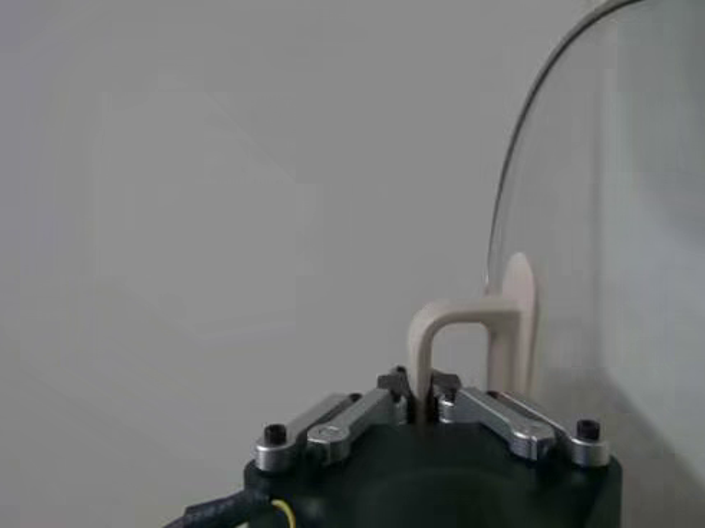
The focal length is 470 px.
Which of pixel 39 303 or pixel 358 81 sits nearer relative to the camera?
pixel 358 81

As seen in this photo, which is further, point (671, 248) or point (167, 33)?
point (167, 33)

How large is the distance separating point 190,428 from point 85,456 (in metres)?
0.17

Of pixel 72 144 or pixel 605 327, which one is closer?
pixel 605 327

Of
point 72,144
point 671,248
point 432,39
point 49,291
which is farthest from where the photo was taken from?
point 49,291

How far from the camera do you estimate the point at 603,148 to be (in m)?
0.52

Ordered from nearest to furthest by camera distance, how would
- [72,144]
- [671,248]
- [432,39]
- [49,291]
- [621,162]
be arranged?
[671,248] → [621,162] → [432,39] → [72,144] → [49,291]

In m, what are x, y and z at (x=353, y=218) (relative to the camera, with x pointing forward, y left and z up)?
(0.599, -0.003, 0.057)

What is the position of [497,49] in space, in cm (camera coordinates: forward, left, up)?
(53.7, -16.9, 25.0)

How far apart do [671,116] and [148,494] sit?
0.81 m

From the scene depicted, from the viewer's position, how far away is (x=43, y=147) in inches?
24.82

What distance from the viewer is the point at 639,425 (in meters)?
0.49

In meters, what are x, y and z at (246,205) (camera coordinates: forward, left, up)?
(0.611, 0.133, 0.073)

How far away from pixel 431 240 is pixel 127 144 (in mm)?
400

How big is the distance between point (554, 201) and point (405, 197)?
18.7cm

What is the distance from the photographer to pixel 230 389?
66.8 centimetres

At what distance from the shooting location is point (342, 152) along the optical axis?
0.58 metres

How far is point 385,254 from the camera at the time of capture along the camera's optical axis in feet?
1.98

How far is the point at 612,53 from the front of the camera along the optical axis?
0.48 metres

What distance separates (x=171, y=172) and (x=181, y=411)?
329mm

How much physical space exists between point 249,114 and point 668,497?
625 mm

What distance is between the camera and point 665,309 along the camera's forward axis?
1.381 ft

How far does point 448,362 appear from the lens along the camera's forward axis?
2.067 feet
